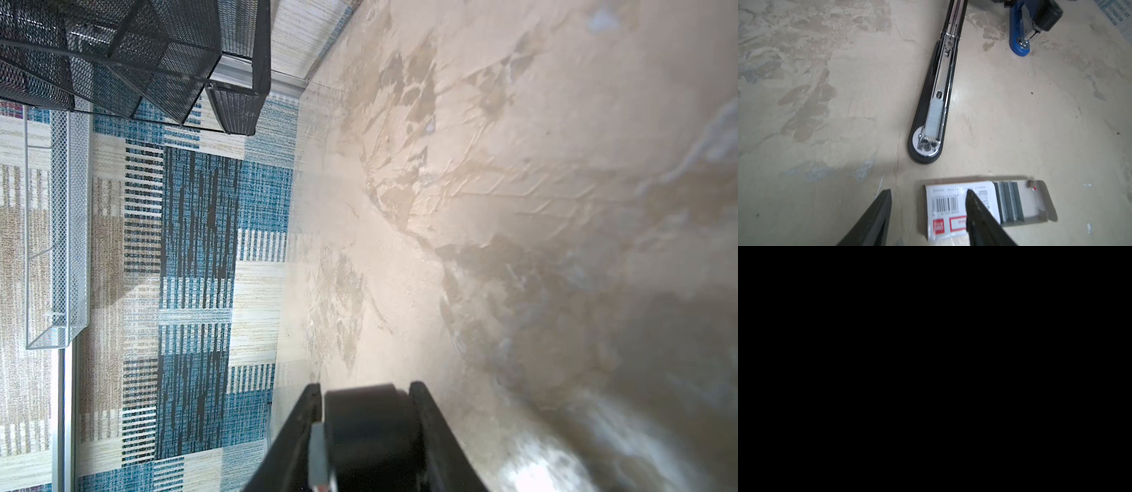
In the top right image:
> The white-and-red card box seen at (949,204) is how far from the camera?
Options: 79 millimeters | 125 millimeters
125 millimeters
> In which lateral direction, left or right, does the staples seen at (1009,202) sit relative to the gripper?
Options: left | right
right
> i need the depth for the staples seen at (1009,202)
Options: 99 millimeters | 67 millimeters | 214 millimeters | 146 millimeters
146 millimeters
